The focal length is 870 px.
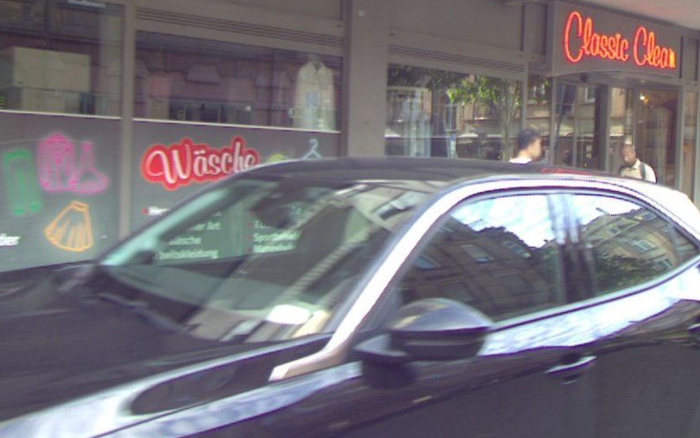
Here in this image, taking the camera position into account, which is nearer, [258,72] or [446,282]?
[446,282]

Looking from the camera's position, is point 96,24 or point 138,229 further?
point 96,24

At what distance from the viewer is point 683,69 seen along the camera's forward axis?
12.8 meters

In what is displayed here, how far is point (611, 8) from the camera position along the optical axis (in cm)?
1135

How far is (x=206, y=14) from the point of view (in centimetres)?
774

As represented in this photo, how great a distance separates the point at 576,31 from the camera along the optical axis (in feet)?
35.8

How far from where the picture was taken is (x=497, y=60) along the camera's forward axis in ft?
33.4

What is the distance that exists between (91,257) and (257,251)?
0.63 meters

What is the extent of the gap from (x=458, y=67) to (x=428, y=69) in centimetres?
34

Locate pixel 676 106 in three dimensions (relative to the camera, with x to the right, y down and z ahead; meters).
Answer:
(4.97, -1.65, 13.25)

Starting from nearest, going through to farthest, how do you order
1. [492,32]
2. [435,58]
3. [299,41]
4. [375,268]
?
[375,268]
[299,41]
[435,58]
[492,32]

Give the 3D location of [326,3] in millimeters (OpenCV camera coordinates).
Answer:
(-233, -2062, 8593)

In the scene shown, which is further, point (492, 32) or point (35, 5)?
point (35, 5)

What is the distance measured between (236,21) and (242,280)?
4710 millimetres

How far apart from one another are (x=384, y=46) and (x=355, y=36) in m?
0.39

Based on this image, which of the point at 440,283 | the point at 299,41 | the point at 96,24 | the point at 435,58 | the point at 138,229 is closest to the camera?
the point at 138,229

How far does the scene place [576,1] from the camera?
10.9 meters

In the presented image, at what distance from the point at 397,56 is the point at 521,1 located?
2.18m

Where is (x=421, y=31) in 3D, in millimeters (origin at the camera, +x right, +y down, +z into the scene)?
(771, -1953, 9362)

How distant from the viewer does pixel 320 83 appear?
8689 millimetres

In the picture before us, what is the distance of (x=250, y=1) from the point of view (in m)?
8.02

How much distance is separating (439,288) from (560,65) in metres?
7.00

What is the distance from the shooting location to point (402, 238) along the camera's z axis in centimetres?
252
